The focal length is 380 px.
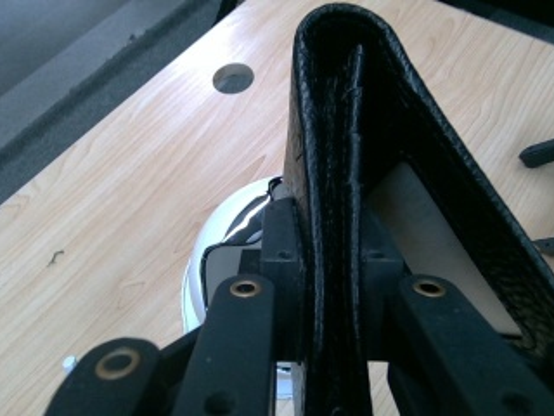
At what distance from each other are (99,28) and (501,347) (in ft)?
5.158

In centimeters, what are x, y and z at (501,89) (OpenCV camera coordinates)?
(24.1, -12.8, 40.2)

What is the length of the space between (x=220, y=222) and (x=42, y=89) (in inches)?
50.76

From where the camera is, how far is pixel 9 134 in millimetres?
1149

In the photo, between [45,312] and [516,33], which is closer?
[45,312]

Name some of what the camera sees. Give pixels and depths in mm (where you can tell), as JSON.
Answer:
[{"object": "dish", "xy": [222, 234], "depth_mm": 226}, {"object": "wallet", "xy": [360, 174]}]

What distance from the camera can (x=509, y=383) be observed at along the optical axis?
52 mm

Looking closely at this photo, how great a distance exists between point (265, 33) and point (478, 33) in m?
0.254

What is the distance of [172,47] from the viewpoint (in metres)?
1.285

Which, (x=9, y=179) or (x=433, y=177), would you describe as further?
(x=9, y=179)

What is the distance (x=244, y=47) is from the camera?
0.460 meters

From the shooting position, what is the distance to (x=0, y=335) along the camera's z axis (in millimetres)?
329

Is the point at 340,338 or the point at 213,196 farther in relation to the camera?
the point at 213,196

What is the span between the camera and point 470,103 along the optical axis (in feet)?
1.304

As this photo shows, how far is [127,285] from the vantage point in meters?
0.340

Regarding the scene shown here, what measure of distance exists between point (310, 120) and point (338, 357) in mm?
54

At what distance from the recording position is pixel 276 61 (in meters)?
0.445

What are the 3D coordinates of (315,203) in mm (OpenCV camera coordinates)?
(9, -1, 86)
